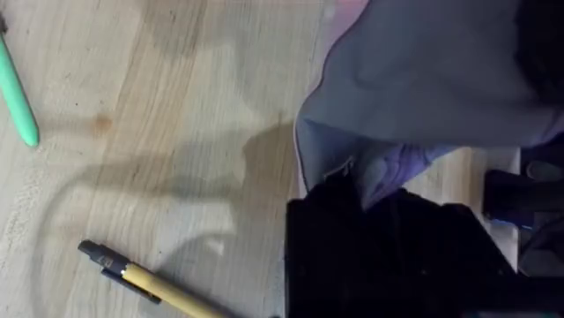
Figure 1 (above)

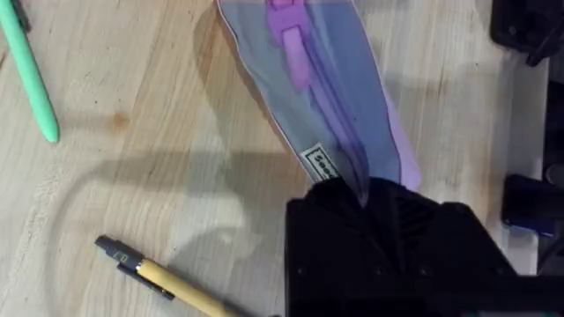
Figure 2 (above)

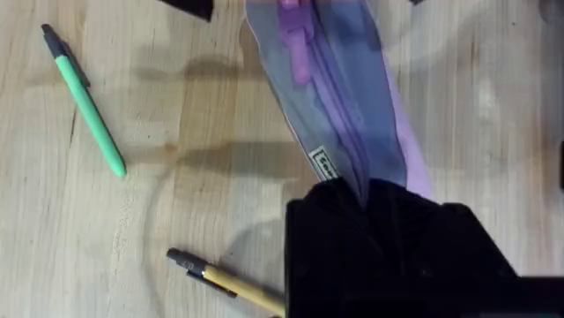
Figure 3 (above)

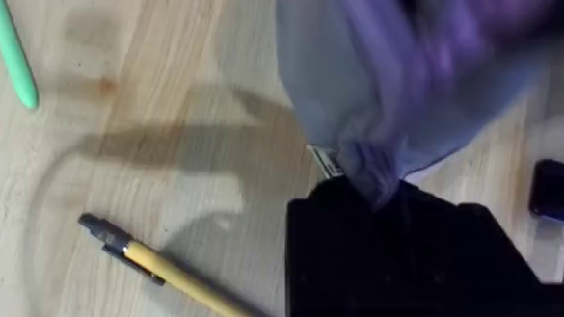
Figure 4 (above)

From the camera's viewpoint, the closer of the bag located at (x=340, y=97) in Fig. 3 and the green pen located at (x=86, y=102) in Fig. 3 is the bag.
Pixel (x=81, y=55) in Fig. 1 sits 231 millimetres from the camera.
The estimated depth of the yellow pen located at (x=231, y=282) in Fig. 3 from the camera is 251 millimetres.
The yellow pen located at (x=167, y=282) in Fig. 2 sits 217 millimetres from the camera.
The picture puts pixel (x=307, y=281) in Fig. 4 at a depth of 123 millimetres.
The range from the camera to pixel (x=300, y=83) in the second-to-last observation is 188 millimetres.
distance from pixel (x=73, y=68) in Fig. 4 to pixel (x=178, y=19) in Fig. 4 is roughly 73 millimetres
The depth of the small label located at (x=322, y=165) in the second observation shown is 181 millimetres.
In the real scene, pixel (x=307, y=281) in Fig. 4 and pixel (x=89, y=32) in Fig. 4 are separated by 207 millimetres, point to point.
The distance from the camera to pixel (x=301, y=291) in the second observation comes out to 115 millimetres.
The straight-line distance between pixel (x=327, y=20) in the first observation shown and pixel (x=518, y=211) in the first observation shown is 234 millimetres.
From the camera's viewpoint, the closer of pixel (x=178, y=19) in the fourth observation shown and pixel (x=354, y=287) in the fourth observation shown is pixel (x=354, y=287) in the fourth observation shown.
